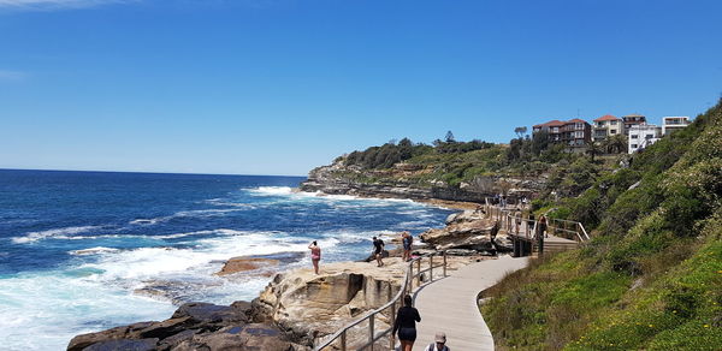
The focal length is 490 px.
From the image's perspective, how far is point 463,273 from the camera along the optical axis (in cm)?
1780

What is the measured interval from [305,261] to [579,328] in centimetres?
2207

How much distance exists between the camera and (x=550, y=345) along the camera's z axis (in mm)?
9992

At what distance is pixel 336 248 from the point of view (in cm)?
3666

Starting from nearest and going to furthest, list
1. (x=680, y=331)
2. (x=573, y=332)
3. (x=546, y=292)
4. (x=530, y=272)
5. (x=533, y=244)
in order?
(x=680, y=331) < (x=573, y=332) < (x=546, y=292) < (x=530, y=272) < (x=533, y=244)

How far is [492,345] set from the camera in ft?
33.4

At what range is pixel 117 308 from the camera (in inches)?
824

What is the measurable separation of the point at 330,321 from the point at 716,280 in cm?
1087

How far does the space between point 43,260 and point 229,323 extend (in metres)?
20.9

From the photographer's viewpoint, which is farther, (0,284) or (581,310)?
(0,284)

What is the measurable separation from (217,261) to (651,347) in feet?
89.5

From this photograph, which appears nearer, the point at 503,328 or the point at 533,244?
the point at 503,328

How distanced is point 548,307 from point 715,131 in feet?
39.3

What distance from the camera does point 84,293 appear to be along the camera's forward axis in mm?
22984

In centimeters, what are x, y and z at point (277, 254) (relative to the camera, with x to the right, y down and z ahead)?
(-578, 545, 3359)

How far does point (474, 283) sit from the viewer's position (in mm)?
16172

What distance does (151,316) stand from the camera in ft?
65.3

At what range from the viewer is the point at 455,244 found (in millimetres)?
27125

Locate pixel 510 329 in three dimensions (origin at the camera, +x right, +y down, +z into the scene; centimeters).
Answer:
(359, 371, 1166)

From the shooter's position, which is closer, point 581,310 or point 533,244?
point 581,310

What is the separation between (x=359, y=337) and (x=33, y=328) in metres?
15.9

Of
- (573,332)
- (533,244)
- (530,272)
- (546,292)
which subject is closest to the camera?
(573,332)

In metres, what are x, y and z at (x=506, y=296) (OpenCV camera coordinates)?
(4.21, 3.51, 14.10)
